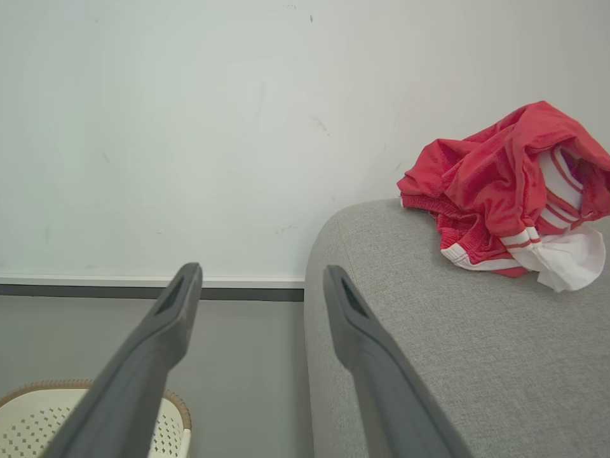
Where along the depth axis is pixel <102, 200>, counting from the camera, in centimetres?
63.9 cm

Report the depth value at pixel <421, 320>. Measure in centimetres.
28.2 cm

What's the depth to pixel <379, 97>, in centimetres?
58.5 cm

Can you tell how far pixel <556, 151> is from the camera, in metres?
0.284 m

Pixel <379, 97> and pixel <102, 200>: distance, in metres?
0.604 m

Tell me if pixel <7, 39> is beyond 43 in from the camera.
No

